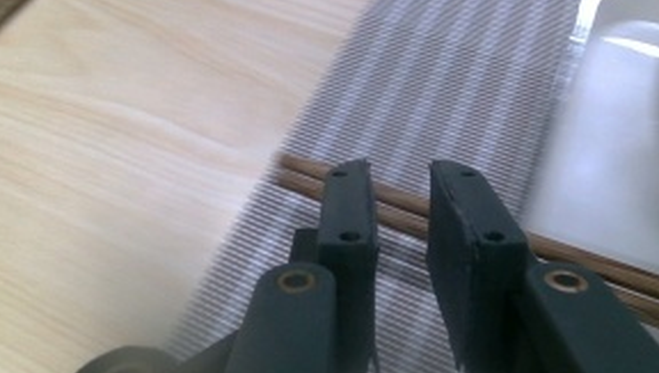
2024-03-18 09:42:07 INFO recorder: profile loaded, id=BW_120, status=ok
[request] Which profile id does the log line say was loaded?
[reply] The log line says profile id BW_120 was loaded.
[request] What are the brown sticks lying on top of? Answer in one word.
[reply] Mat
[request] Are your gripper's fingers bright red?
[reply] No, your view shows dark grey or black gripper fingers.
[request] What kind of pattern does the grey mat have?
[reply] Fine woven stripes
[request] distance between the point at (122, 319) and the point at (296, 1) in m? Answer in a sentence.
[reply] The real-world distance between the point at (122, 319) and the point at (296, 1) is approximately 0.13 m.
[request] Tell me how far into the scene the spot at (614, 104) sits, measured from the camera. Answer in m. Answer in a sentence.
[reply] The distance between the lens and the spot at (614, 104) is 0.17 m.
